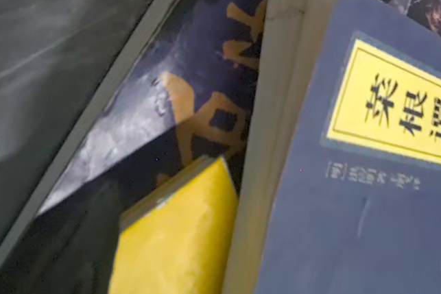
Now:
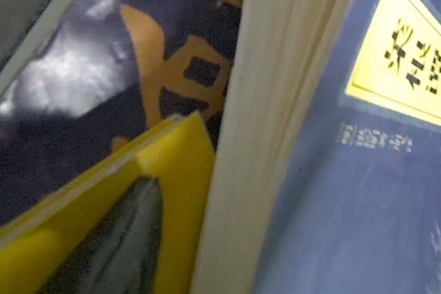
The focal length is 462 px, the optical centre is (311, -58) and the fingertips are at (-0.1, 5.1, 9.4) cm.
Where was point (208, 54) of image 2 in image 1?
[228, 106]
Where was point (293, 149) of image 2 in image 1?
[287, 182]
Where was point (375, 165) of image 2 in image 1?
[376, 198]
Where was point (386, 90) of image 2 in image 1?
[377, 134]
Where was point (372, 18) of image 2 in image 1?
[344, 77]
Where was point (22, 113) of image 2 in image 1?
[94, 155]
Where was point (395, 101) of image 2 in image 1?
[391, 144]
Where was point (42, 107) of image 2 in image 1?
[108, 151]
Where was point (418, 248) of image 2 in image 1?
[430, 271]
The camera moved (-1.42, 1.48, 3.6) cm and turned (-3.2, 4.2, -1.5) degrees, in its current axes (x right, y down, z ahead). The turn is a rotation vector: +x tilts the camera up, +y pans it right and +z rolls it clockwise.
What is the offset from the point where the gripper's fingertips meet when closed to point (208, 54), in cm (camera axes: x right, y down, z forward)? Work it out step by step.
Match in image 1: (228, 106)
Lens distortion: small, but non-square pixels can throw off triangulation
Depth by eye ≈ 12.0 cm
Right of the camera ≈ -2.7 cm
Down from the camera ≈ 2.7 cm
Offset = (right, down, depth) - fingertips = (-2.7, 2.7, 12.0) - (-0.1, 5.1, 9.4) = (-2.6, -2.4, 2.6) cm
Would closing now pinch that exact spot? no
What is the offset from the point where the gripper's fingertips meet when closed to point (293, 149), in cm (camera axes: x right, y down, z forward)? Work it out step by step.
Match in image 1: (287, 182)
Lens distortion: small
Without the rotation = (287, 182) rotated by (3.2, -4.2, 1.5) degrees = (248, 151)
Shift in x = 248 - 293 = -45 px
Pixels from centre = 248 - 311 = -63 px
Depth = (focal length * move right - pixels from centre * move ahead) / shift = (462 * (-1.42) - (-63) * 3.6) / (-45) = (-656.04 - (-226.8)) / (-45) = -429.24 / (-45) = 9.5 cm
Right of the camera ≈ -0.4 cm
Down from the camera ≈ 4.0 cm
Offset = (right, down, depth) - fingertips = (-0.4, 4.0, 9.5) - (-0.1, 5.1, 9.4) = (-0.3, -1.1, 0.1) cm
Would closing now pinch that exact spot? maybe
